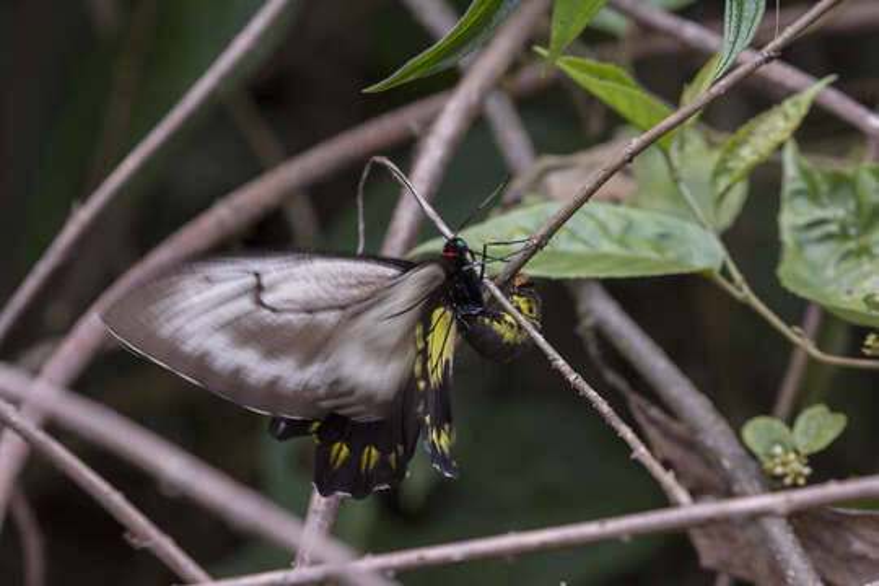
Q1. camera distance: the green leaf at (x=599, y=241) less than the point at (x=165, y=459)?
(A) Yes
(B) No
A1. B

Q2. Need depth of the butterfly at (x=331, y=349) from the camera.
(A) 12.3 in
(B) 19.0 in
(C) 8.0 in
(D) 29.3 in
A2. A

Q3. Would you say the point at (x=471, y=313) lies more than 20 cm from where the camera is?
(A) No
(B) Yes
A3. B

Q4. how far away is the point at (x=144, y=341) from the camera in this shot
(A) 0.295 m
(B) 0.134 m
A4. A

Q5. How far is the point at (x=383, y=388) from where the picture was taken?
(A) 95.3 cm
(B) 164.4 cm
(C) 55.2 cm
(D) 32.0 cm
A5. D

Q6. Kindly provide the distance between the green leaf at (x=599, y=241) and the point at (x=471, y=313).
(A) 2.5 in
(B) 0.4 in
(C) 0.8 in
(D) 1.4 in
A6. D

